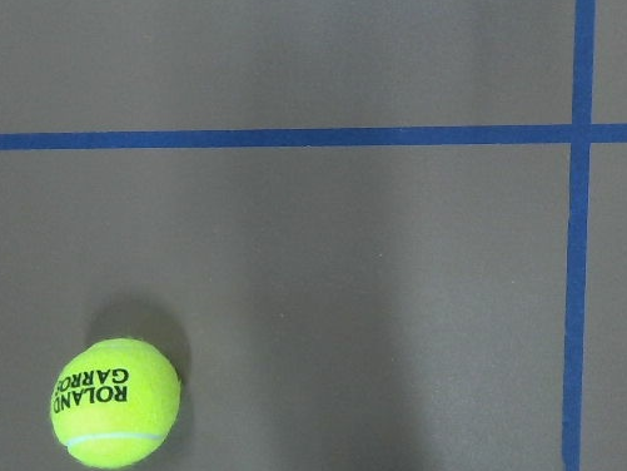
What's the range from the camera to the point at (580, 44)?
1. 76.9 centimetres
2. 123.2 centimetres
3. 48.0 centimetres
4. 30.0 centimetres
4
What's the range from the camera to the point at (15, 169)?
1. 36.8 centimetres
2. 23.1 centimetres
1
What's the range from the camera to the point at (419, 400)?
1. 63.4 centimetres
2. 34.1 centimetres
2
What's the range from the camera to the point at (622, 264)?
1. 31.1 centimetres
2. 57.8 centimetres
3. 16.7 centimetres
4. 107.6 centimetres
1
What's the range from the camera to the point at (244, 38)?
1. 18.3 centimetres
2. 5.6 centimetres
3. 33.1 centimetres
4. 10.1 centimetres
3
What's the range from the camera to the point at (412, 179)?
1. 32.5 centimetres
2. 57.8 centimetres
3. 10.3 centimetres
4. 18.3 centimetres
1
